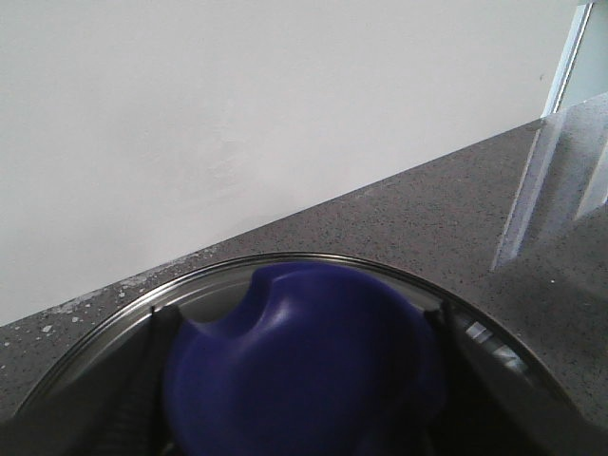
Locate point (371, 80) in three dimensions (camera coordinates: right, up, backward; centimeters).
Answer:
(6.6, 12.4, -45.6)

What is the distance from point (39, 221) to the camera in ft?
1.101

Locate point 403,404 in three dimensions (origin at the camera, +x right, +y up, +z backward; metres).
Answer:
(0.019, -0.038, -0.091)

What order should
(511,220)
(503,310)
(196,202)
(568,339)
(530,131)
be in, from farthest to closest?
(530,131)
(511,220)
(196,202)
(503,310)
(568,339)

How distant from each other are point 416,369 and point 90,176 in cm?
31.1

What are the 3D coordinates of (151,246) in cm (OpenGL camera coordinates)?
(-13.3, -3.4, -40.5)

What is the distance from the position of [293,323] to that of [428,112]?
46.8 centimetres

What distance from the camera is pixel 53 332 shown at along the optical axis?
0.353m

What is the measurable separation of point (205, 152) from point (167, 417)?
0.321m

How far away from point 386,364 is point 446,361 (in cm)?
1.2

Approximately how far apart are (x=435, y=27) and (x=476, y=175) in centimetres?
17.3

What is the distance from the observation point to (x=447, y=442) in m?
0.087

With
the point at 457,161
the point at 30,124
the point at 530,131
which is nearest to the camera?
the point at 30,124

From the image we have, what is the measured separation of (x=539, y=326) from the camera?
361 millimetres

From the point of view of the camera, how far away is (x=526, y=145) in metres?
0.595

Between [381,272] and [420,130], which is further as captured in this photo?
[420,130]

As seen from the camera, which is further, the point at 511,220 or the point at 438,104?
the point at 438,104

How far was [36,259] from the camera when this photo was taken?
34.9cm

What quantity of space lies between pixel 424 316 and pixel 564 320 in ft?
1.057

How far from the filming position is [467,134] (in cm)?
58.7

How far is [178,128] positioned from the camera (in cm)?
36.4

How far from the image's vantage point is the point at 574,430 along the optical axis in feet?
0.208

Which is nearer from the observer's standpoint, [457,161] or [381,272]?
[381,272]
